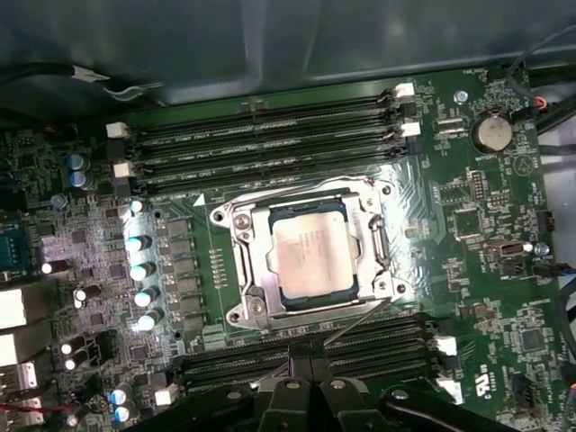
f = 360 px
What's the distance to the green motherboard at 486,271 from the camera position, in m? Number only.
0.206
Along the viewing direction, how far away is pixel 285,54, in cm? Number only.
15.9
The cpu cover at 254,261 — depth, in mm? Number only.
191
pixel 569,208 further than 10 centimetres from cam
yes
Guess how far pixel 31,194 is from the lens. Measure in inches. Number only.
7.4
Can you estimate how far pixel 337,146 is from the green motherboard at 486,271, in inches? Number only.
4.4
